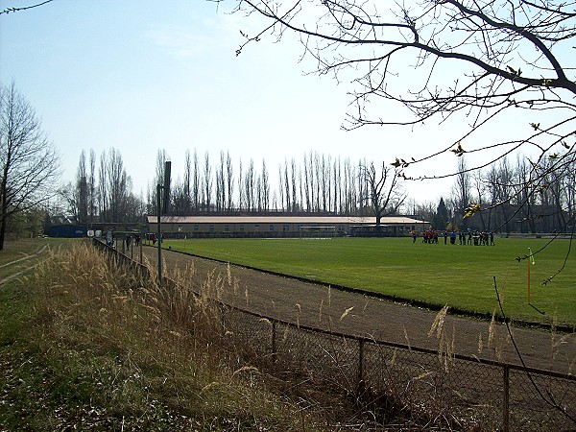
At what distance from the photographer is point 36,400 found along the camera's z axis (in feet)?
23.0

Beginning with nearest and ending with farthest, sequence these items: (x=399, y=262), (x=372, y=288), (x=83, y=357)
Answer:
(x=83, y=357)
(x=372, y=288)
(x=399, y=262)

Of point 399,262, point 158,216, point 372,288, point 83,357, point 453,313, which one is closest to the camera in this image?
point 83,357

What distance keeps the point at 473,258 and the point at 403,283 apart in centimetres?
1839

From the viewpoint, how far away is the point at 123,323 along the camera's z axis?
34.5 ft

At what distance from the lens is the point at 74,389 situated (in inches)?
287

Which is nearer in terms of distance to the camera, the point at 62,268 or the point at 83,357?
the point at 83,357

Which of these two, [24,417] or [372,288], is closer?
[24,417]

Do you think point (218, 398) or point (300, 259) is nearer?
point (218, 398)

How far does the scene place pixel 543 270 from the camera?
98.6 ft

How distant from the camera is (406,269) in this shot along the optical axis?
31.4 m

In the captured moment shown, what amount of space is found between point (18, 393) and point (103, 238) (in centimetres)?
4299

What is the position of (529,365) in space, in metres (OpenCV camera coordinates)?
(4.25, 2.63, 10.40)

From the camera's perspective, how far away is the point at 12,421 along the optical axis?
627cm

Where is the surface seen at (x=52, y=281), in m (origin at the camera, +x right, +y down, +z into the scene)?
(-6.00, 1.67, 15.02)

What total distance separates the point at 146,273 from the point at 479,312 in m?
9.00

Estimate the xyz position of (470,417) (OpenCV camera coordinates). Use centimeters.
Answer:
(203, 223, 656)

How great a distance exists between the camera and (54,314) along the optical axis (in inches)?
460

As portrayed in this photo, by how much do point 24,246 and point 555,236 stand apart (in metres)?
65.0

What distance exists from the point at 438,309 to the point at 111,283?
30.0 feet

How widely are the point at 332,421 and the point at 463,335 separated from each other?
7292 millimetres

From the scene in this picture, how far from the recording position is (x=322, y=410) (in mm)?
6891

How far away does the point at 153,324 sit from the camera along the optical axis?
33.7 feet
